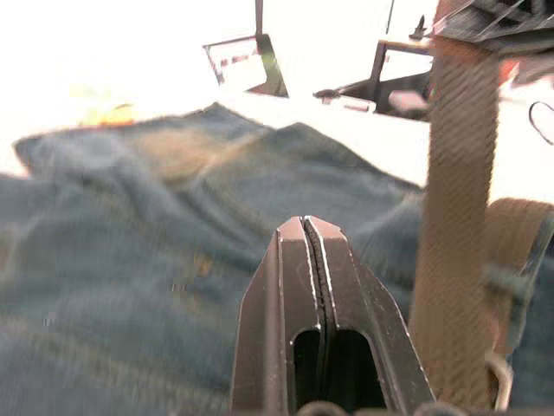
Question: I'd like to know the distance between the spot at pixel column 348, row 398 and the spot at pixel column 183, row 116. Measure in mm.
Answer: 488mm

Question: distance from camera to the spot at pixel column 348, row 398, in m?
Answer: 0.061m

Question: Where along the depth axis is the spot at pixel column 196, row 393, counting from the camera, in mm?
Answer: 153mm

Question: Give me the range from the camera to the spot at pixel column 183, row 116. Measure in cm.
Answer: 49.5cm

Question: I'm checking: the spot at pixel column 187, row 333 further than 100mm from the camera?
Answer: Yep

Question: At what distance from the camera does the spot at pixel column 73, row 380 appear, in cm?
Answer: 15.3cm

